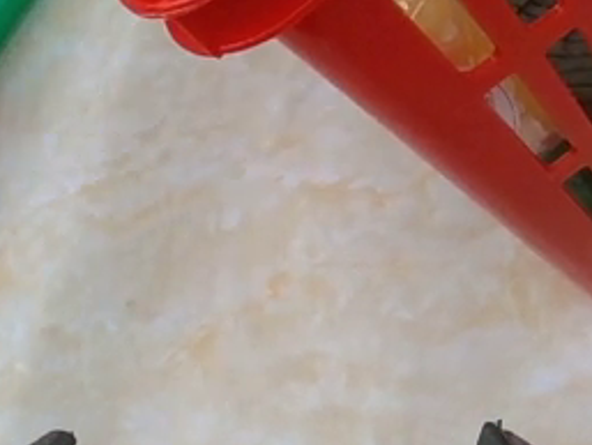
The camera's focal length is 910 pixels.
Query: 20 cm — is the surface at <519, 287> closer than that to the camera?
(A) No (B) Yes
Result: A
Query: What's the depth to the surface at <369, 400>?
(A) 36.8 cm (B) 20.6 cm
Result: A
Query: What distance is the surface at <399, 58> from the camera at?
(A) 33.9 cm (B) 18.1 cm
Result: B
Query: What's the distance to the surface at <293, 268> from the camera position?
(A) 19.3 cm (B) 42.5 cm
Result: B
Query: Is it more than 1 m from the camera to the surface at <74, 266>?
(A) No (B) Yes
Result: A
